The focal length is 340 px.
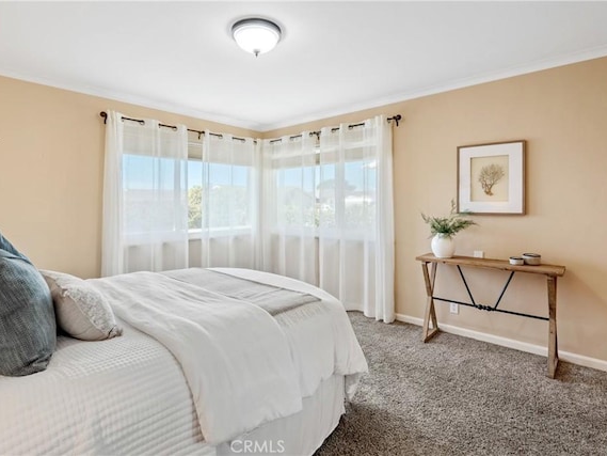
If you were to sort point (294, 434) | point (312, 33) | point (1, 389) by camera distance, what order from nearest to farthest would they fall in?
1. point (1, 389)
2. point (294, 434)
3. point (312, 33)

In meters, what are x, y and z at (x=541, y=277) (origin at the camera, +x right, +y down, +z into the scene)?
(2.07, 0.43, 2.95)

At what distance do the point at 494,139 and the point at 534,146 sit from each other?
33cm

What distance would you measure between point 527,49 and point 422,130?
44.2 inches

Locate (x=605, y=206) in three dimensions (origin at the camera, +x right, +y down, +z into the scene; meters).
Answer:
(2.35, -0.17, 2.65)

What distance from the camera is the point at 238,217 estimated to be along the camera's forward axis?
4.77 metres

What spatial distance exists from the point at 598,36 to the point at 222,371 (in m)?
3.32

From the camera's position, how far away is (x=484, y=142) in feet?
10.5

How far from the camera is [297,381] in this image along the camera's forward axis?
1550mm

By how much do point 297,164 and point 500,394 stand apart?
11.1 ft

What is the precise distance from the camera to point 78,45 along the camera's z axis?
2544mm

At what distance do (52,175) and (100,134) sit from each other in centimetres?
64

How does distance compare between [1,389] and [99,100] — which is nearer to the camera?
[1,389]

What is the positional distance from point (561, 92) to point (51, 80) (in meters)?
4.55

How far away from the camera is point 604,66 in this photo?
104 inches

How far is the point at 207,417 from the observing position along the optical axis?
122cm

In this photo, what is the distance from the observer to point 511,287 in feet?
10.2

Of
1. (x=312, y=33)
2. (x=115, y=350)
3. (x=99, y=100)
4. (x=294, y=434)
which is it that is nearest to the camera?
(x=115, y=350)

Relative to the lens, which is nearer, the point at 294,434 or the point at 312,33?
the point at 294,434

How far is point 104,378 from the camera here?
1.13 meters

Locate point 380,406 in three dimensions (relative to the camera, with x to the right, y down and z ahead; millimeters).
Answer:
(492, 1140, 2171)

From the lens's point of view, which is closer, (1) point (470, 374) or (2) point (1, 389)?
(2) point (1, 389)

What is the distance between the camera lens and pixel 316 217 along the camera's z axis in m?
4.45
